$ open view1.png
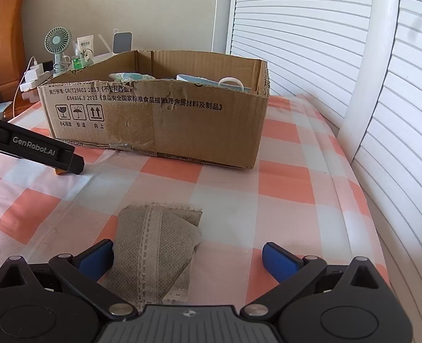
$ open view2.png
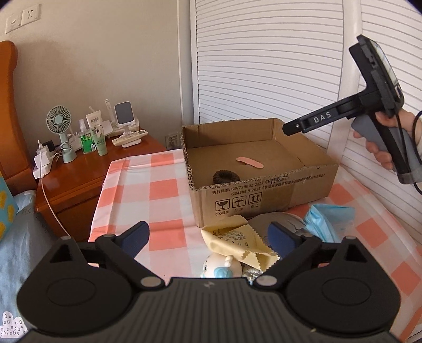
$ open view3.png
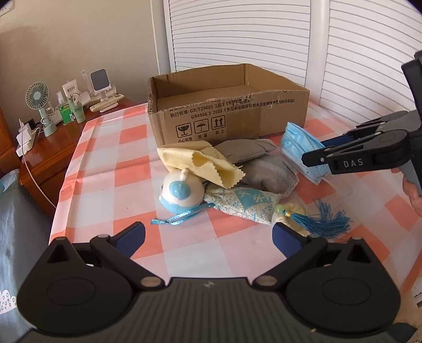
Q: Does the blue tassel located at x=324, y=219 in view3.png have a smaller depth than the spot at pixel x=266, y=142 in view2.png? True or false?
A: true
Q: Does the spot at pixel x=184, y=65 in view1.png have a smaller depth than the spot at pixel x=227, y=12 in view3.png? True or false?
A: true
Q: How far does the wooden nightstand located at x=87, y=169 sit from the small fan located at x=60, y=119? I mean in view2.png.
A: approximately 22.9 cm
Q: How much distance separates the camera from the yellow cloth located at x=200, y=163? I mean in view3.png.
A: approximately 17.9 cm
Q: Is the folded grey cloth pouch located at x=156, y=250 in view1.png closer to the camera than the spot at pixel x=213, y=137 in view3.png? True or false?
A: true
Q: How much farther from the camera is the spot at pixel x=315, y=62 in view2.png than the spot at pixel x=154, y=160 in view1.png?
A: 20.4 cm
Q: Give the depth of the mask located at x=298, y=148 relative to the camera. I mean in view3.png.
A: approximately 21.9 cm
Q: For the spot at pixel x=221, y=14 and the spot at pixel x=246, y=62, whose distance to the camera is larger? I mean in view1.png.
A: the spot at pixel x=221, y=14
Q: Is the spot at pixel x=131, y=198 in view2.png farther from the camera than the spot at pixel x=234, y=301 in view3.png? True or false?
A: true
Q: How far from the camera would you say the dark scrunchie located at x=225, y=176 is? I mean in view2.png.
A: approximately 35.0 cm
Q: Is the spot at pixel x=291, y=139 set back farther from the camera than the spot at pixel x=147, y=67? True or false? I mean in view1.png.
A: false
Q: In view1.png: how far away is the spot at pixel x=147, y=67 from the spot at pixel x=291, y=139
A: approximately 30.7 cm
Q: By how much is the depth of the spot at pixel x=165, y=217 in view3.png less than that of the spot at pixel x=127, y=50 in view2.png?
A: 49.5 cm
